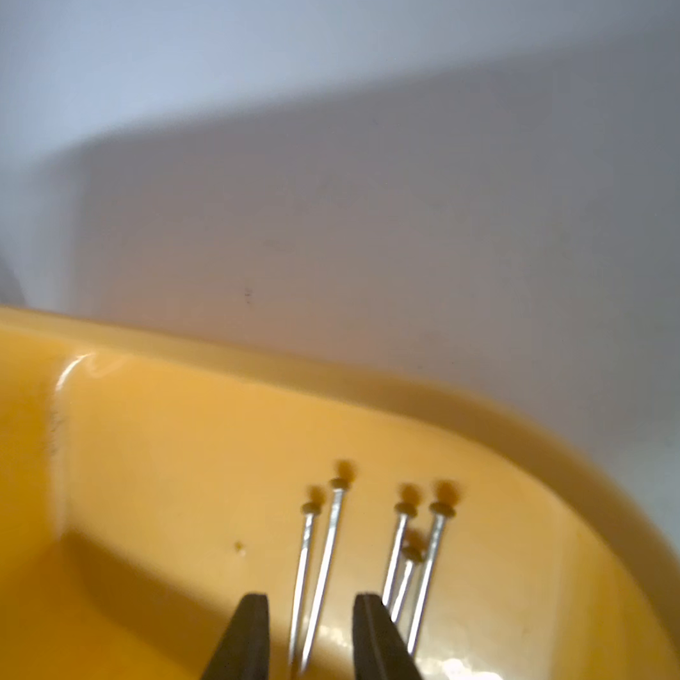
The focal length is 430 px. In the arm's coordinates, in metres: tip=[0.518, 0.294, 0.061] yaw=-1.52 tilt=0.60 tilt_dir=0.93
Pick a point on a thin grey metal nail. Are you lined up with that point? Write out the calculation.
Thin grey metal nail: pixel (337, 482)
Spot straight below the gripper: (381, 526)
Error right in the picture ≈ -0.014 m
Error up in the picture ≈ 0.012 m
Picture right, in the arm's axes = (cos(yaw), sin(yaw)) = (cos(-1.52), sin(-1.52)) = (0.051, -0.999)
Picture up, in the arm's axes = (-sin(yaw), cos(yaw)) = (0.999, 0.051)
Move = error right × picture right + error up × picture up = -0.014 × (0.051, -0.999) + 0.012 × (0.999, 0.051) = (0.011, 0.015) m
Target = tip + move = (0.518, 0.294) + (0.011, 0.015) = (0.529, 0.309) m
Distance to move = √(0.011² + 0.015²) = 0.019 m
Lined up (within 0.02 m)? 0.019 < 0.02, so yes
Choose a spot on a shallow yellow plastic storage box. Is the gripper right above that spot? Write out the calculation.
Shallow yellow plastic storage box: pixel (107, 463)
Spot straight below the gripper: (381, 526)
Error right in the picture ≈ -0.125 m
Error up in the picture ≈ 0.002 m
Picture right, in the arm's axes = (cos(yaw), sin(yaw)) = (cos(-1.52), sin(-1.52)) = (0.051, -0.999)
Picture up, in the arm's axes = (-sin(yaw), cos(yaw)) = (0.999, 0.051)
Move = error right × picture right + error up × picture up = -0.125 × (0.051, -0.999) + 0.002 × (0.999, 0.051) = (-0.004, 0.125) m
Target = tip + move = (0.518, 0.294) + (-0.004, 0.125) = (0.514, 0.419) m
Distance to move = √((-0.004)² + 0.125²) = 0.125 m
Lined up (within 0.02 m)? 0.125 ≥ 0.02, so no
